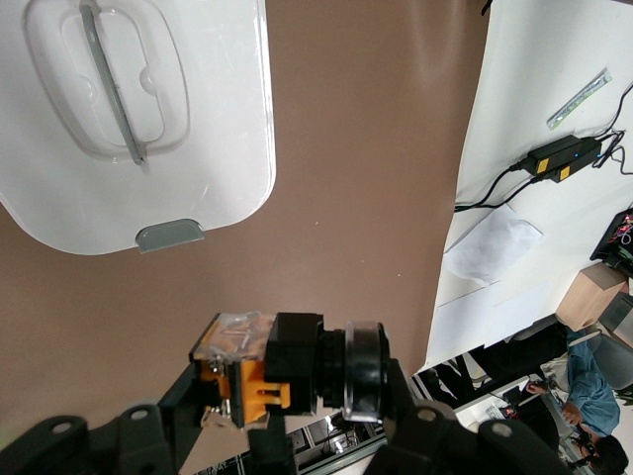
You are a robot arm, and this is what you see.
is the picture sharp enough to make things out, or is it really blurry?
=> it's fairly sharp, and most things are easy to make out.
Is the gap between the camera and the surface at <378, 378> smaller than 30 centimetres? Return a boolean.
=> True
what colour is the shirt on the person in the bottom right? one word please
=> blue
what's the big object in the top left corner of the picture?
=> it's a white plastic lid, probably on a storage box, with a grey handle.
